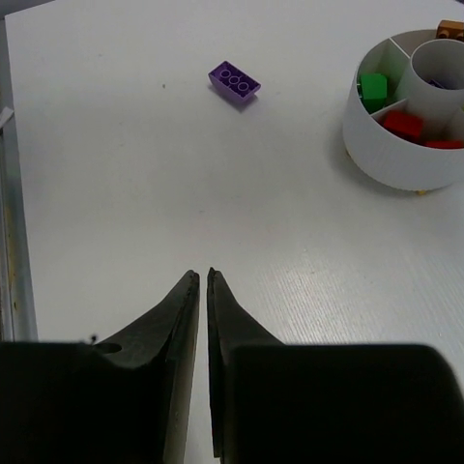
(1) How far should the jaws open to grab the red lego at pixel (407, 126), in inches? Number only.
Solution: 1.3
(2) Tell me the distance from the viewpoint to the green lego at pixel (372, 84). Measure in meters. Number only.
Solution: 0.363
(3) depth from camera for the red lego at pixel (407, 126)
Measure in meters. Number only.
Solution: 0.340
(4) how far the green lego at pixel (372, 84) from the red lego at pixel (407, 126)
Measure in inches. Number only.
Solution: 2.2
